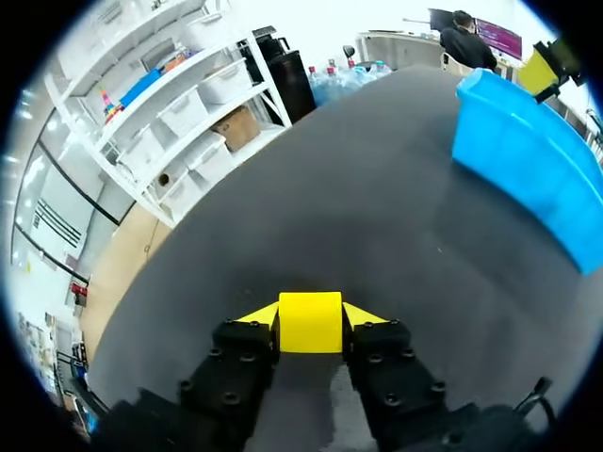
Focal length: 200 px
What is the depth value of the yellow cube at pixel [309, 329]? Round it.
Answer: That's 0.09 meters.
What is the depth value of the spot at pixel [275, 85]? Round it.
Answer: That's 1.14 meters.
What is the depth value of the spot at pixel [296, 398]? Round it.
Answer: That's 0.09 meters.
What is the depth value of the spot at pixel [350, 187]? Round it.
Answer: That's 0.16 meters.
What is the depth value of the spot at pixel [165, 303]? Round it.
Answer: That's 0.15 meters.
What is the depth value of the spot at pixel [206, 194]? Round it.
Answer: That's 0.21 meters.
